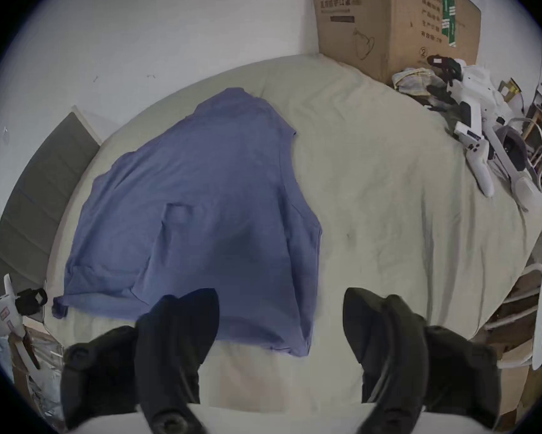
Can you see whether the spot at (x=166, y=251) or the spot at (x=367, y=102) is farther from the camera?

Between the spot at (x=166, y=251) and the spot at (x=367, y=102), the object deeper in the scene is the spot at (x=367, y=102).

How far off is the spot at (x=410, y=106) from whoever took this picture? A rough figure will do.

The spot at (x=410, y=106) lies at roughly 30 cm from the camera.

I want the depth gap: how far behind the spot at (x=374, y=283) is the spot at (x=396, y=109)? A rough figure will do.

The offset in depth of the spot at (x=396, y=109) relative to the spot at (x=374, y=283) is 14 cm.

